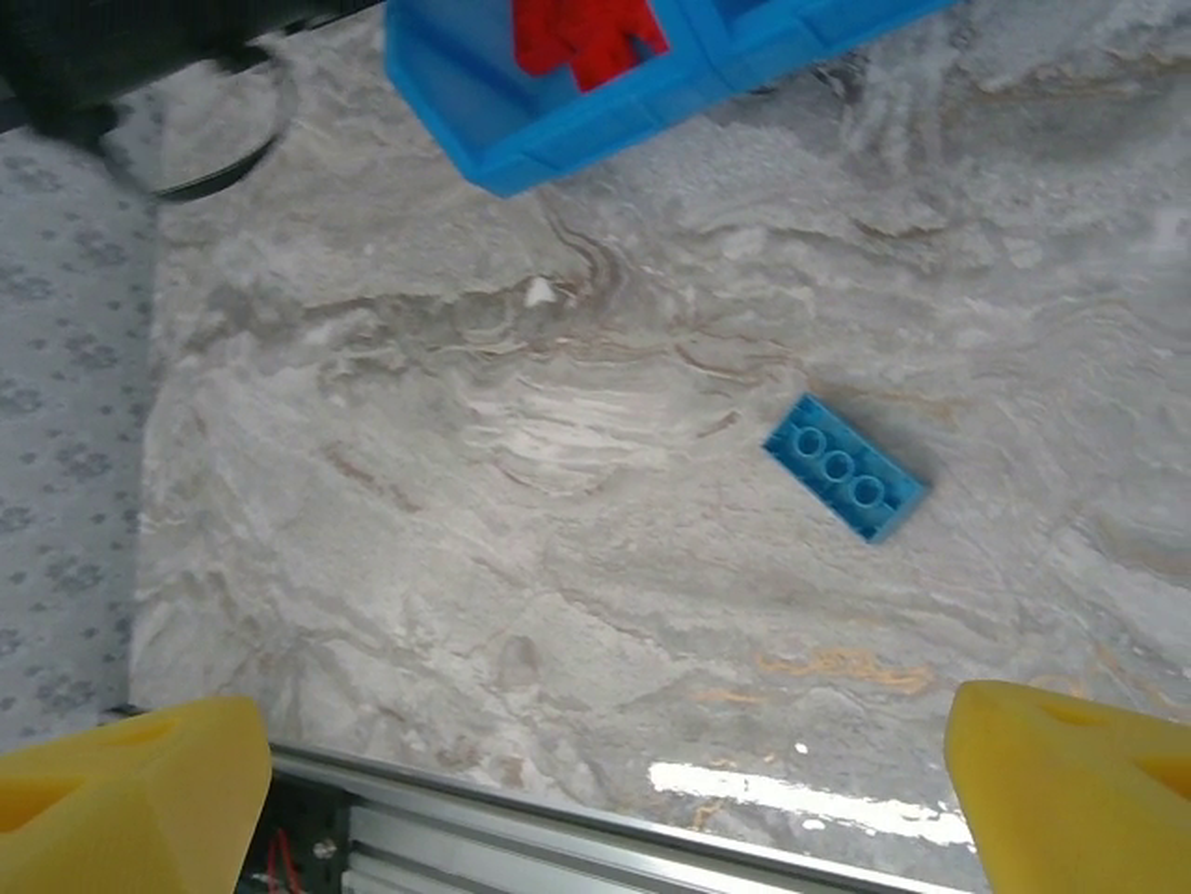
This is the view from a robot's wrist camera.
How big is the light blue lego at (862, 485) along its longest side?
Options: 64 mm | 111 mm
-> 64 mm
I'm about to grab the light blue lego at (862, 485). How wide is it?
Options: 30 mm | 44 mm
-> 30 mm
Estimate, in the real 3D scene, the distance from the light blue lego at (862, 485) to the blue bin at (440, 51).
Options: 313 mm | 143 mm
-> 313 mm
